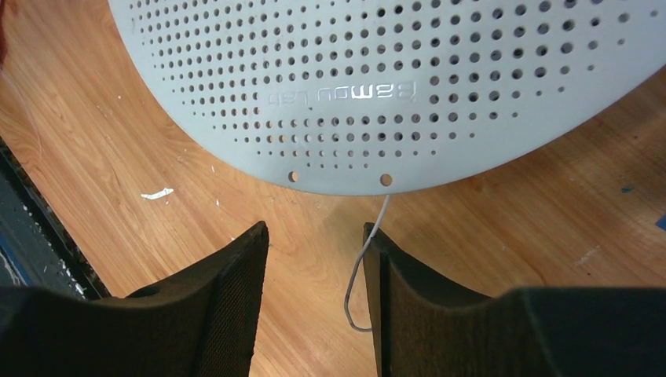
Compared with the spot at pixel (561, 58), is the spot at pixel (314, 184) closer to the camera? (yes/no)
no
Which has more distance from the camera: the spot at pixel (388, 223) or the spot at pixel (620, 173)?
the spot at pixel (388, 223)
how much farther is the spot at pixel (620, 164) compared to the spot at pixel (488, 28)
around 46 millimetres
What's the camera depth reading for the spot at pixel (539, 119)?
around 77 millimetres
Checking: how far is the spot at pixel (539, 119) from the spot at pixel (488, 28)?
around 24 millimetres
